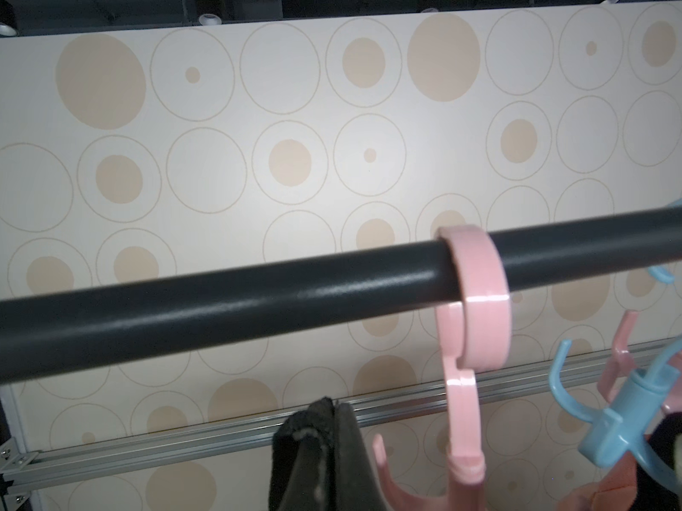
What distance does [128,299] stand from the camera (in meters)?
0.064

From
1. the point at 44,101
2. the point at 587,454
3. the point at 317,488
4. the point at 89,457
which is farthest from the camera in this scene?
the point at 89,457

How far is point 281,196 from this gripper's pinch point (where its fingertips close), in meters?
0.331

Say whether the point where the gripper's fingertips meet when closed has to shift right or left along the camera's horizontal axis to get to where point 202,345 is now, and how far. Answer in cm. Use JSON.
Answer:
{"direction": "left", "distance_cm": 3.1}

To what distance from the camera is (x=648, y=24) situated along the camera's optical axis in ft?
1.405

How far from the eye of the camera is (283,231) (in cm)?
39.8

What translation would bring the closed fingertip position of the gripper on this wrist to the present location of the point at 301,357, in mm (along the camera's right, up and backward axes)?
(-58, -93, -334)

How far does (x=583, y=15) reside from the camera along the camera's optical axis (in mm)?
413

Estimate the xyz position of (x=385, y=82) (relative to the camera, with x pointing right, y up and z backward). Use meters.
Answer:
(0.058, 0.219, -0.389)

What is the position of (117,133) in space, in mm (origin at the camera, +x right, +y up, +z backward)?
(-285, 145, -352)

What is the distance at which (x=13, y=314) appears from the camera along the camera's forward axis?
0.190 feet

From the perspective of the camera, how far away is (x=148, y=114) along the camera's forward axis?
0.354m

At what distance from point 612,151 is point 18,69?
2.663ft

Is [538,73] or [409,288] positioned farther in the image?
[538,73]

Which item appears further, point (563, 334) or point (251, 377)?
point (563, 334)

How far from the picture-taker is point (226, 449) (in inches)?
15.97

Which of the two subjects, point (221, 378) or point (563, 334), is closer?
point (221, 378)

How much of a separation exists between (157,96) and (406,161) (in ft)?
1.098

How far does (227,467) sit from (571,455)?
0.604 metres

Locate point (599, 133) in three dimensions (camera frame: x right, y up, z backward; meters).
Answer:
(0.387, 0.172, -0.443)

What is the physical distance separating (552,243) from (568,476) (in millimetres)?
698

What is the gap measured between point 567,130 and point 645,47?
15.5 cm

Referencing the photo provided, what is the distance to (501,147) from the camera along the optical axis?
42.5 centimetres

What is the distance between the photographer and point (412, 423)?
479 millimetres

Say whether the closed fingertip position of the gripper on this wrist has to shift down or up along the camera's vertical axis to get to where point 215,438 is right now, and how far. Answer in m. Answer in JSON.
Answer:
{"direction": "down", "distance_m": 0.195}

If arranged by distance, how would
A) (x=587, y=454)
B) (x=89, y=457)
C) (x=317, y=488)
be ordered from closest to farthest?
(x=317, y=488) < (x=587, y=454) < (x=89, y=457)

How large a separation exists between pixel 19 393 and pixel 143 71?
440 mm
